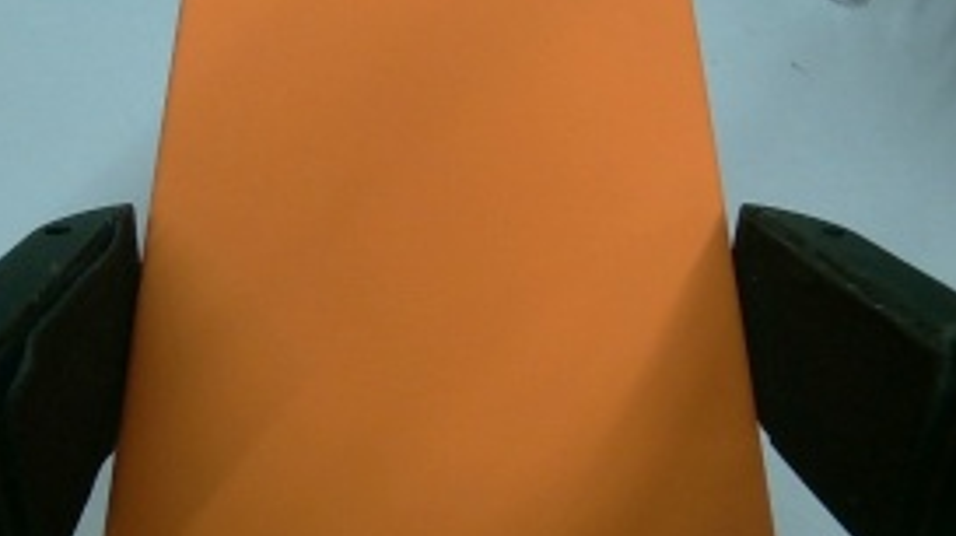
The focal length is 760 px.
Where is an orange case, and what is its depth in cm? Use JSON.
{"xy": [439, 481], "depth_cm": 7.9}
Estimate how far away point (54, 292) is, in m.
0.07
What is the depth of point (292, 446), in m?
0.08
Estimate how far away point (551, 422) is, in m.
0.08
